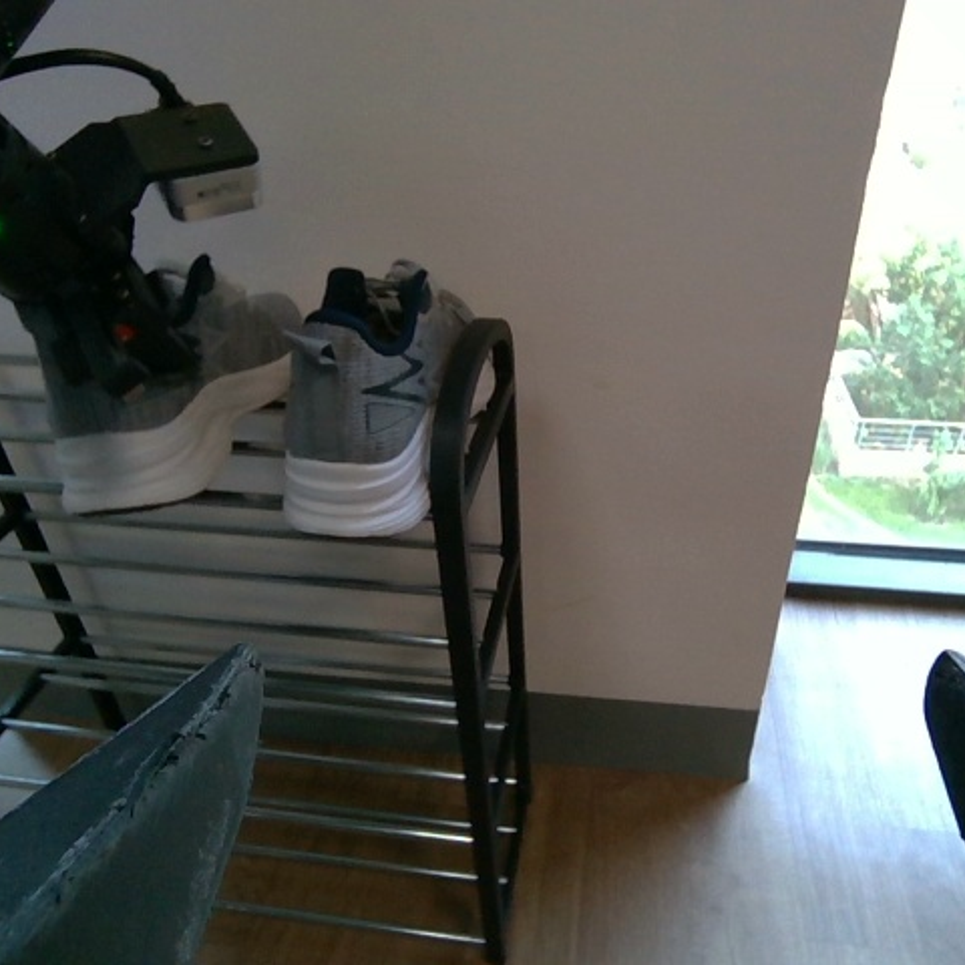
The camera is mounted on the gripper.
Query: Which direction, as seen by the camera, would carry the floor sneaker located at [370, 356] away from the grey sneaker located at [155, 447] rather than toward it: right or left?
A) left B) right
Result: B
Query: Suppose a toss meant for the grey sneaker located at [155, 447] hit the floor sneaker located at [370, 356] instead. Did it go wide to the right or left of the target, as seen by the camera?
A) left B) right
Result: B
